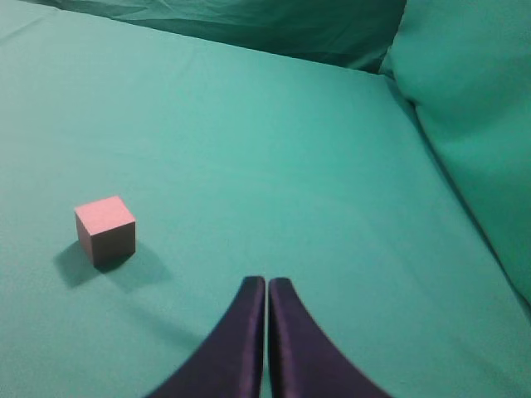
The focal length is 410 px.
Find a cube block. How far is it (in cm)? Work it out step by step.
Location: (105, 229)
Edges: (98, 200), (116, 259)
Size in the image = sqrt((116 - 98)^2 + (259 - 200)^2) = 62 px
True size ≈ 4.2 cm
Distance from the camera = focal length * true size / size in the image = 410 * 4.2 / 62 = 27.8 cm
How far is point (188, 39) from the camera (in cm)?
65.2
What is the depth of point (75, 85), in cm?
47.4
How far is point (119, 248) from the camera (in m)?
0.277
